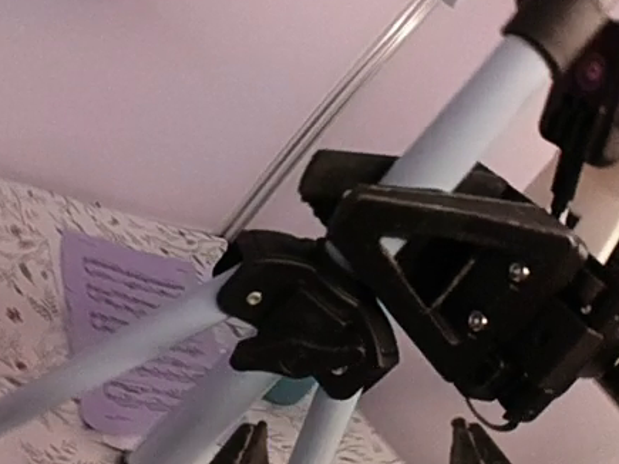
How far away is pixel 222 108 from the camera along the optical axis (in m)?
0.744

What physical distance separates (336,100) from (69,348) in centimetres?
64.6

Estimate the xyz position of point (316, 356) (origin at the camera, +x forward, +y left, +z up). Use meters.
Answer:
(0.139, -0.002, -0.036)

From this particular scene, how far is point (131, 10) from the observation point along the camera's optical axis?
52.8cm

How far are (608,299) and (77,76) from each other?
603 millimetres

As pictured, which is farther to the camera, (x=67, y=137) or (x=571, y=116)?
(x=67, y=137)

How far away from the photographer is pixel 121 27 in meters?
0.538

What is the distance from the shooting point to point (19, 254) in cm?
48.1

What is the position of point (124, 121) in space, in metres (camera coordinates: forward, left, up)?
(0.641, 0.263, 0.151)

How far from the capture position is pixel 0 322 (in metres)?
0.392

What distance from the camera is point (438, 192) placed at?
13.6cm

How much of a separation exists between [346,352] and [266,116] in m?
0.726

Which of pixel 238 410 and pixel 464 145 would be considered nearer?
pixel 464 145

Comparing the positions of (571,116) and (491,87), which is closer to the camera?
(491,87)

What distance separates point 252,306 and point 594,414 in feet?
2.238

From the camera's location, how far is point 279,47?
28.61 inches

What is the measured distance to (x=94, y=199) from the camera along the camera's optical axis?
0.701 m
